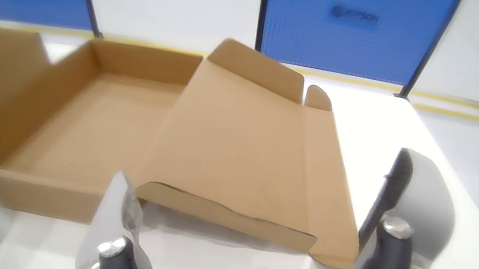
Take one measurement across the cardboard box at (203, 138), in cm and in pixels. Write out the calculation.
Actual span ≈ 48.5 cm
Opposite edges: (2, 103), (342, 163)
Apparent span = sqrt((342 - 2)^2 + (163 - 103)^2) = 345 px
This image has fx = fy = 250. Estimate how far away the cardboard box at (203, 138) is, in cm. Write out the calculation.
Depth = focal length * actual span / apparent span = 250 * 48.5 / 345 = 35.1 cm
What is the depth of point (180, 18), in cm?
211.0
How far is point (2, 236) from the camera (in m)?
0.250
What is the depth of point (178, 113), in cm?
33.3
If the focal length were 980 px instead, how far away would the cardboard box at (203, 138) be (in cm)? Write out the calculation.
Depth = focal length * actual span / apparent span = 980 * 48.5 / 345 = 137.8 cm
